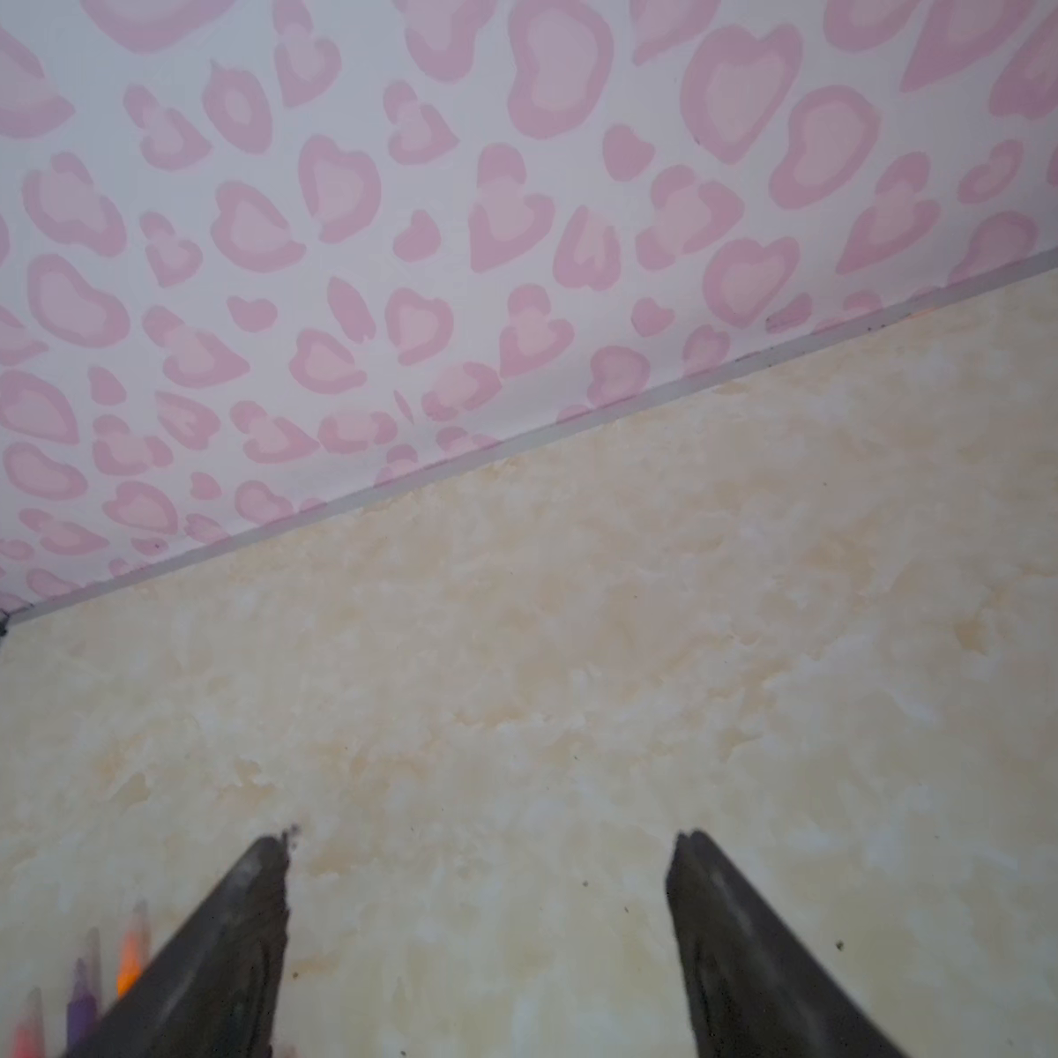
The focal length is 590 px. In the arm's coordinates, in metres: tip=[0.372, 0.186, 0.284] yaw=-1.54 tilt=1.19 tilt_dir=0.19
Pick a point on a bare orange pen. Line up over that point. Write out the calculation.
Bare orange pen: pixel (137, 942)
Where the gripper would land: (685, 992)
Error right in the image: about -0.358 m
Error up in the image: about 0.038 m
Image right, in the arm's axes = (cos(yaw), sin(yaw)) = (cos(-1.54), sin(-1.54)) = (0.031, -1.000)
Image up, in the arm's axes = (-sin(yaw), cos(yaw)) = (1.000, 0.031)
Move = error right * image right + error up * image up = -0.358 * (0.031, -1.000) + 0.038 * (1.000, 0.031) = (0.027, 0.359) m
Goal = tip + move = (0.372, 0.186) + (0.027, 0.359) = (0.399, 0.545) m
Distance to move = sqrt(0.027^2 + 0.359^2) = 0.360 m
Lined up before moving (within 0.02 m)? 0.360 >= 0.02, so no
